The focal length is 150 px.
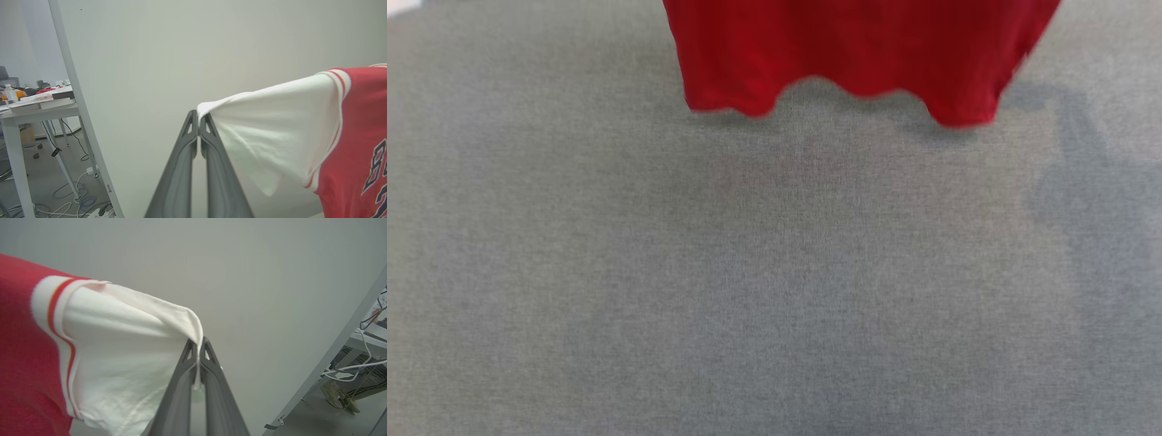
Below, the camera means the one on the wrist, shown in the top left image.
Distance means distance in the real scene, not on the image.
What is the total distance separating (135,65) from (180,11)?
7.48 inches

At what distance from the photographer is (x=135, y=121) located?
0.466m

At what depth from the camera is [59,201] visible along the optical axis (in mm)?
1043

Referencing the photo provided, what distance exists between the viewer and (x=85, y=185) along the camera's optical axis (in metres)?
1.199

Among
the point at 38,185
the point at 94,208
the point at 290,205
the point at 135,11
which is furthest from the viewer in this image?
the point at 38,185

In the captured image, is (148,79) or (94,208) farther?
(94,208)

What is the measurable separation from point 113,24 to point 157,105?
0.806 ft

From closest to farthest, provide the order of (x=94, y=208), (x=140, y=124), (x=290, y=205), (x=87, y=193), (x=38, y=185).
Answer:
(x=140, y=124) → (x=290, y=205) → (x=94, y=208) → (x=87, y=193) → (x=38, y=185)

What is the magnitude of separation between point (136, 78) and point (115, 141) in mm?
224

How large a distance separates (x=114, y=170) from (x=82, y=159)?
5.039 ft

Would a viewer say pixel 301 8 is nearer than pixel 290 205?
Yes

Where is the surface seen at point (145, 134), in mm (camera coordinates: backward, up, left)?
(-479, -100, 156)

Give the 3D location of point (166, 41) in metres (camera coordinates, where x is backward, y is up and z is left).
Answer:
(-0.401, 0.171, 0.072)

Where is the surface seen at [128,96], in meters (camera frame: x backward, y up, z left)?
(-0.436, 0.020, 0.191)

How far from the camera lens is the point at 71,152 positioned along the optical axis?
1.816 m

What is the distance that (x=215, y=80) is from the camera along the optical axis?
437 mm

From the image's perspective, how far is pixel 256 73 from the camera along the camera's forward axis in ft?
1.440

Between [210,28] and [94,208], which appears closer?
[210,28]

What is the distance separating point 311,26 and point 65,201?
68.00 inches

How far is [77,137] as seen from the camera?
226.7 centimetres

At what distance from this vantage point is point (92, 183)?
1.218 metres

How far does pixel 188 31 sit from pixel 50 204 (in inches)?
60.72

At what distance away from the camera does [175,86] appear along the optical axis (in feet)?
1.427
